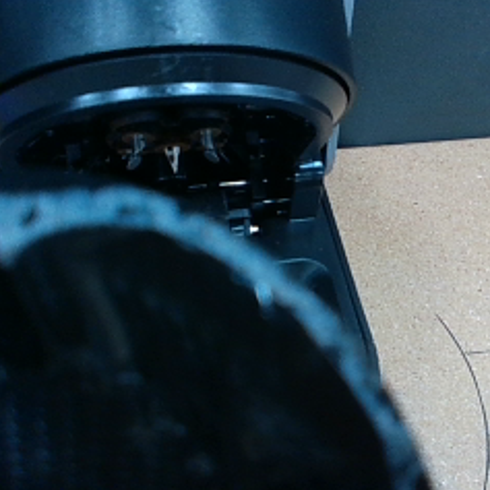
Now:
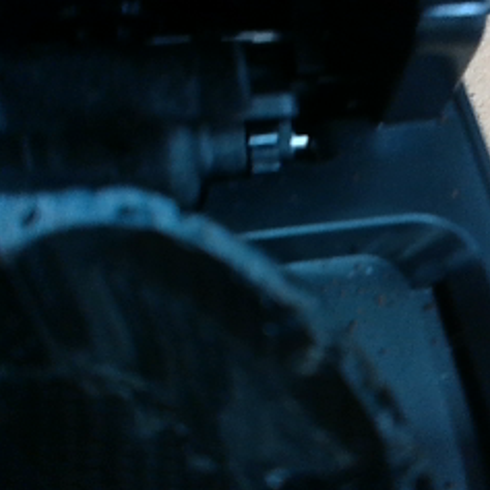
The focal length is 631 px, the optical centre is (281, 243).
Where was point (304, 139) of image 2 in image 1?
[256, 228]
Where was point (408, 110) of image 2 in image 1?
[301, 214]
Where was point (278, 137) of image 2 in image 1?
[244, 227]
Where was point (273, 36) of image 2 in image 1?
[243, 182]
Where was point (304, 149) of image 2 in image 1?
[256, 232]
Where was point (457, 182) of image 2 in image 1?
[323, 245]
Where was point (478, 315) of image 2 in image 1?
[330, 300]
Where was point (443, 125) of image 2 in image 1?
[318, 220]
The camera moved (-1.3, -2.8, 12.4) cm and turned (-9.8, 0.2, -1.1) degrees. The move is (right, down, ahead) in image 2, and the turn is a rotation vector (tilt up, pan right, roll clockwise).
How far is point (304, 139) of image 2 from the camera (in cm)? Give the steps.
Match in image 1: (256, 228)
Lens distortion: small
With the camera's turn undone = (256, 228) rotated by (9.8, -0.2, 1.1) degrees = (255, 118)
Parallax in x = 255 - 304 = -49 px
Pixels from centre = 255 - 281 = -26 px
Depth = (focal length · move right - pixels from centre · move ahead) / parallax = (631 · (-1.3) - (-26) · 12.4) / (-49) = (-820.3 - (-322.4)) / (-49) = -497.9 / (-49) = 10.2 cm
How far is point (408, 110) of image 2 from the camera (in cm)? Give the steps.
Match in image 1: (301, 214)
Lens distortion: small
With the camera's turn undone = (301, 214) rotated by (9.8, -0.2, 1.1) degrees = (301, 104)
Parallax in x = 301 - 408 = -107 px
Pixels from centre = 301 - 281 = 20 px
Depth = (focal length · move right - pixels from centre · move ahead) / parallax = (631 · (-1.3) - 20 · 12.4) / (-107) = (-820.3 - 248) / (-107) = -1068.3 / (-107) = 10.0 cm
